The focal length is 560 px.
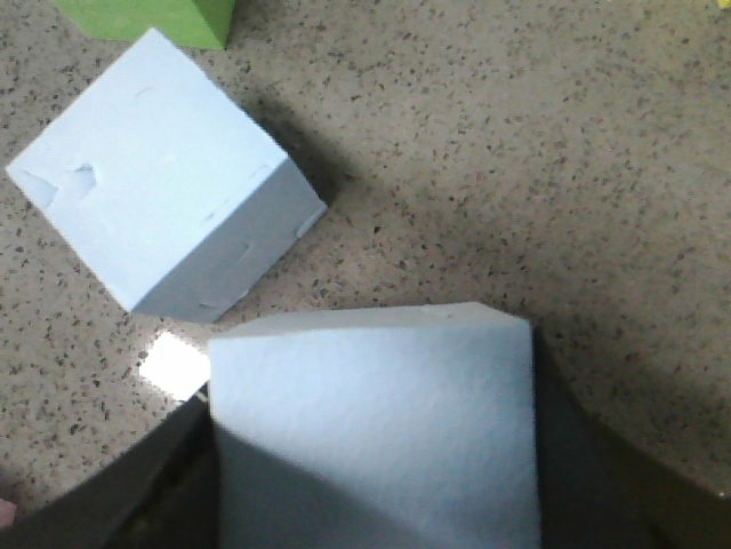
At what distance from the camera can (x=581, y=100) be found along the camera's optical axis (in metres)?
0.208

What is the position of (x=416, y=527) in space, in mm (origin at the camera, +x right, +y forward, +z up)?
(10, 101, -48)

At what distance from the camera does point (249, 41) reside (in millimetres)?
227

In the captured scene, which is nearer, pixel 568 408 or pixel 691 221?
pixel 568 408

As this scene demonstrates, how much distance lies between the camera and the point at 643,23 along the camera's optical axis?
21.1 centimetres

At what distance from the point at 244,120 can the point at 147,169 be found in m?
0.030

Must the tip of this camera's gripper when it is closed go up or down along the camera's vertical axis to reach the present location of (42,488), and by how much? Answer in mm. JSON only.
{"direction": "down", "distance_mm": 50}

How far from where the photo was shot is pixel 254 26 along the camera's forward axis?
0.229 meters

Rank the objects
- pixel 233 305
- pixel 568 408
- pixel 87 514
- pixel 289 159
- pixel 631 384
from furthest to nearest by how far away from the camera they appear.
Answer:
pixel 233 305 > pixel 631 384 > pixel 289 159 > pixel 568 408 > pixel 87 514

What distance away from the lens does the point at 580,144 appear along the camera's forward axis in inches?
8.09

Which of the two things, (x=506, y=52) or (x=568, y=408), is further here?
(x=506, y=52)

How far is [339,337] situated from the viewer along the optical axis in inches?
4.12

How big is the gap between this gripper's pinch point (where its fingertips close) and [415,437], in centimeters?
1.5

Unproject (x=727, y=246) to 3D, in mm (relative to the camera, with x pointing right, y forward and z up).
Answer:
(125, 194, 5)

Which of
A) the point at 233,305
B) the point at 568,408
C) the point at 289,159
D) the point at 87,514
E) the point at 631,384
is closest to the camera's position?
the point at 87,514

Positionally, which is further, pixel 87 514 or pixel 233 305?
pixel 233 305

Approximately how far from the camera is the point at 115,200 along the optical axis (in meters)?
0.157

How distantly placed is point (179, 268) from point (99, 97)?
55mm

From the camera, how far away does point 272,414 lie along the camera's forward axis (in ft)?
0.340

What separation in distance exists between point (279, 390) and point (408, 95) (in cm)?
14.6

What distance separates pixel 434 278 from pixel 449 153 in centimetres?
4.7

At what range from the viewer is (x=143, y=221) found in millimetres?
155

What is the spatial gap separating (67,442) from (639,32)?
0.847 ft

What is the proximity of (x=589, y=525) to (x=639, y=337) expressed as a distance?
0.426ft

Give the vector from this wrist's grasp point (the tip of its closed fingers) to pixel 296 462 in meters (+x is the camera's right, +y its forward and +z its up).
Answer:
(-0.015, -0.014, -0.005)

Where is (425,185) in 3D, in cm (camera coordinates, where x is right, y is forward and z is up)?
(2.4, 20.9, 2.8)

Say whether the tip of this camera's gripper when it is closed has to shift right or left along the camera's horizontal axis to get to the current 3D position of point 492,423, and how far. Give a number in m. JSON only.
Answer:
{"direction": "right", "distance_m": 0.021}
